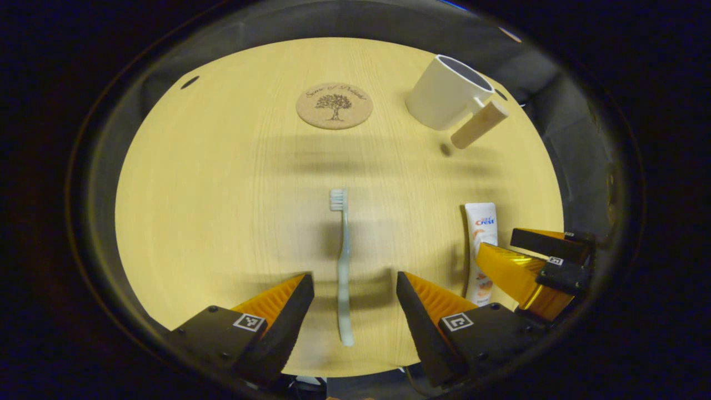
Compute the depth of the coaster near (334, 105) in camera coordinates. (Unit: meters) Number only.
0.176
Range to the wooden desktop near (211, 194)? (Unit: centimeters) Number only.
14.0
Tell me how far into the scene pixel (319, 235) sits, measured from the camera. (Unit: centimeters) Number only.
15.1
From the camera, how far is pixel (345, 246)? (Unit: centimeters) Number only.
15.0
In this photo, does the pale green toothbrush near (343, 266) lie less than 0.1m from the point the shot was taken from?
no
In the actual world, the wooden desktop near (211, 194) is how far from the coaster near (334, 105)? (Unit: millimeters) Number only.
177
